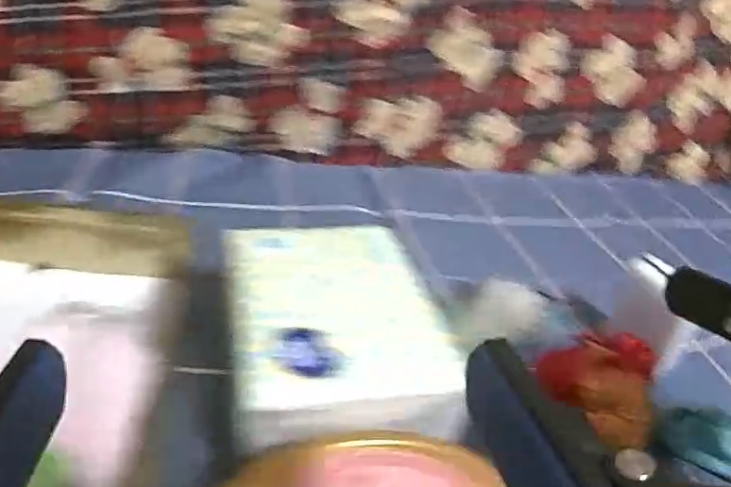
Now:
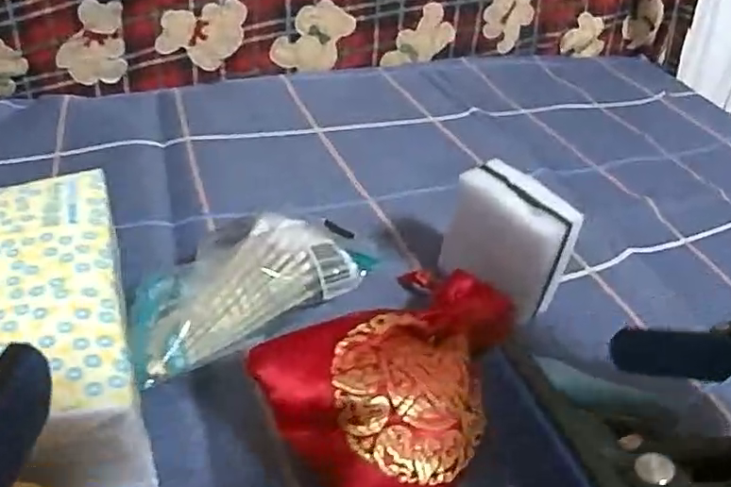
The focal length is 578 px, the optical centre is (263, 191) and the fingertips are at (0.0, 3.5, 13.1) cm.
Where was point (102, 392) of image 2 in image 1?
[457, 376]
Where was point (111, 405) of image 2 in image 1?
[454, 388]
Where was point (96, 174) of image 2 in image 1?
[385, 230]
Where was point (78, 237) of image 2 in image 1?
[403, 274]
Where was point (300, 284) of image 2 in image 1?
[536, 328]
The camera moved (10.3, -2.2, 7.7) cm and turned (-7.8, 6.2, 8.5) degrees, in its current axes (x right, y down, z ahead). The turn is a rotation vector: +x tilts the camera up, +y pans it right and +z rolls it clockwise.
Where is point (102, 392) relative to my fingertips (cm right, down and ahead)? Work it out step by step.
In image 1: (457, 376)
Lens distortion: too large to triangulate
Estimated depth ≈ 14.6 cm
Right of the camera ≈ -4.4 cm
Down from the camera ≈ 5.4 cm
Offset = (right, down, depth) - fingertips = (-4.4, 5.4, 14.6) - (0.0, 3.5, 13.1) = (-4.4, 1.9, 1.5) cm
Would the fingertips close on that exact spot? no
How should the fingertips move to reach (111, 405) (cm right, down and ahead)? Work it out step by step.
In image 1: (454, 388)
Lens distortion: too large to triangulate
Estimated depth ≈ 14.4 cm
Right of the camera ≈ -4.1 cm
Down from the camera ≈ 5.7 cm
Offset = (right, down, depth) - fingertips = (-4.1, 5.7, 14.4) - (0.0, 3.5, 13.1) = (-4.1, 2.2, 1.3) cm
Would the fingertips close on that exact spot? no
